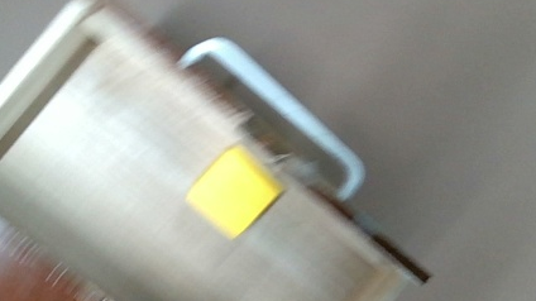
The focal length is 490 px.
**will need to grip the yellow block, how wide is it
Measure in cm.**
approximately 6.2 centimeters

